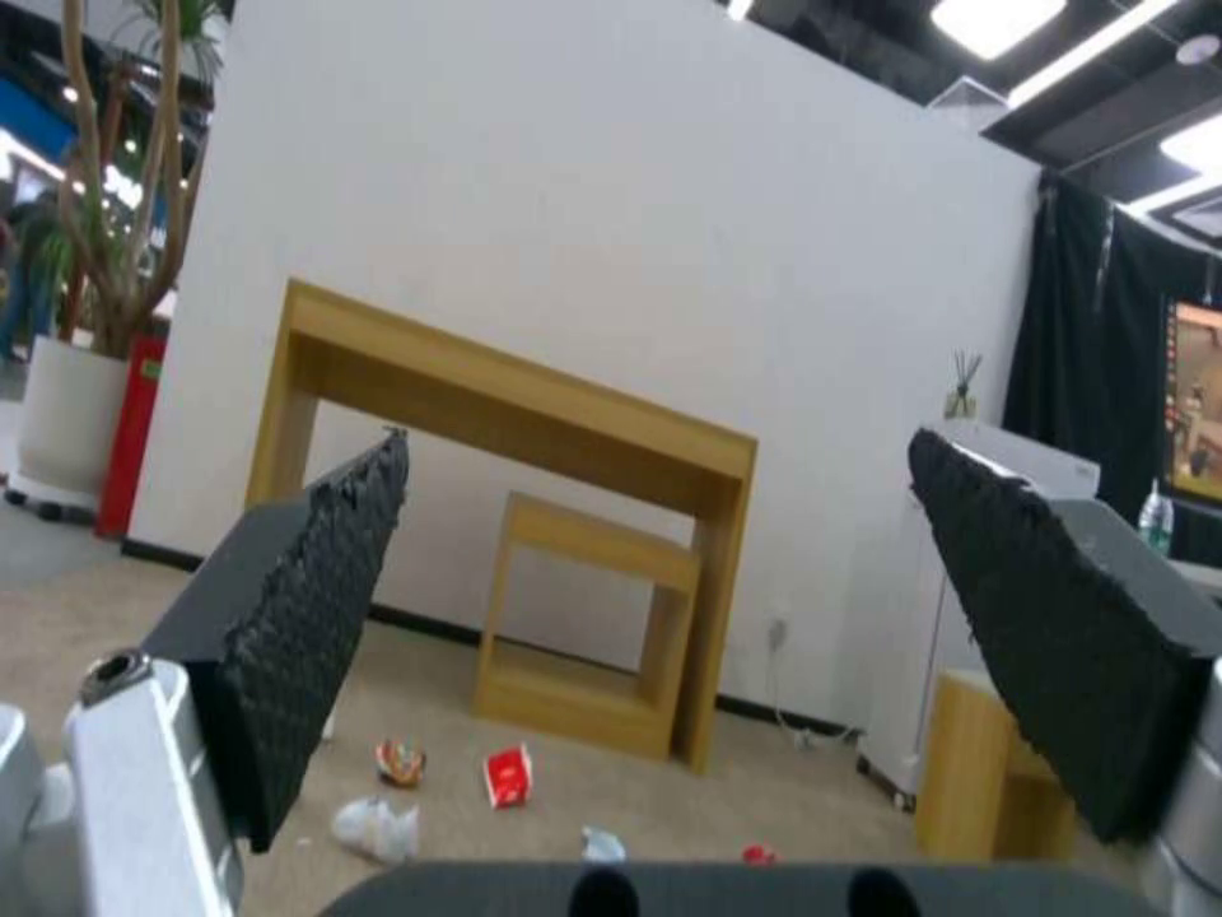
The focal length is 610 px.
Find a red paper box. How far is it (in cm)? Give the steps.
Pixel: (508, 777)
Opposite edges: (504, 749), (514, 807)
Size in pixels = √((514 − 504)² + (807 − 749)²) = 59 px
Actual size ≈ 12.0 cm
Depth = focal length × actual size / size in pixels = 610 × 12.0 / 59 = 124.1 cm
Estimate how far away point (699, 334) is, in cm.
229.0
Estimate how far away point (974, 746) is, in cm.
157.2
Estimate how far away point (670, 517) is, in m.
2.299
